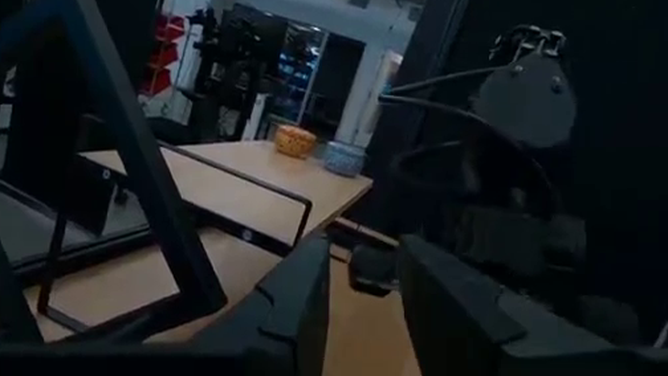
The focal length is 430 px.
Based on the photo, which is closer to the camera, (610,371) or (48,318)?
(610,371)

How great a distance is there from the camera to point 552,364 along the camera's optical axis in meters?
0.049

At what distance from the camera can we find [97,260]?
46.0 centimetres

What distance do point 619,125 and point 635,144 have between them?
6.0cm

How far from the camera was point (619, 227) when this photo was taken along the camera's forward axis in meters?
1.060

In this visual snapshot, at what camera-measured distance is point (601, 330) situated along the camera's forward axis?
0.279 m

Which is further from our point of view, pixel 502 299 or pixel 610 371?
pixel 502 299

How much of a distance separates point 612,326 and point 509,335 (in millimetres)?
278

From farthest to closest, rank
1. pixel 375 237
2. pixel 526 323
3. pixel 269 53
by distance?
pixel 269 53, pixel 375 237, pixel 526 323

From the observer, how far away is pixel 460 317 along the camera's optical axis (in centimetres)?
7.0

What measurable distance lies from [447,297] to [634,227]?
121.0 cm

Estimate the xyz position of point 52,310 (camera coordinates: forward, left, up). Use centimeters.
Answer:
(36.4, 24.4, -10.6)

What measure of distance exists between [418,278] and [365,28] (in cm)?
427.3

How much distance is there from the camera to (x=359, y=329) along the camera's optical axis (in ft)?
1.685

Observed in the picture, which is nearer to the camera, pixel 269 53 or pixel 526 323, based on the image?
pixel 526 323

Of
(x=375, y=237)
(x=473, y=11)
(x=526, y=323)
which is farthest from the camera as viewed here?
(x=473, y=11)

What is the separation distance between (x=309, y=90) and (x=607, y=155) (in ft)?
10.887

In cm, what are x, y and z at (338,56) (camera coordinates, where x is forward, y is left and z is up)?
(402.8, -3.9, 124.9)

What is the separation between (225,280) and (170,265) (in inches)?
11.39

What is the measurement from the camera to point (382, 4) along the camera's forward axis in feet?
13.152

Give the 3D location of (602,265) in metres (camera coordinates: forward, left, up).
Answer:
(1.080, -0.666, -0.192)

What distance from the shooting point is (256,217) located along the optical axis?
0.325 metres

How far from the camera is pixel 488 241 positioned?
0.867ft
